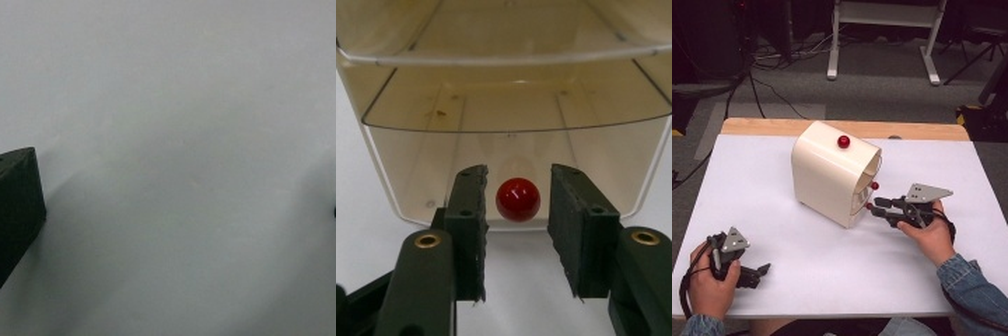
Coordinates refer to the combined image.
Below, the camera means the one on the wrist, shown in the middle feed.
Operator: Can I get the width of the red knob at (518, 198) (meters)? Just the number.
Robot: 0.014
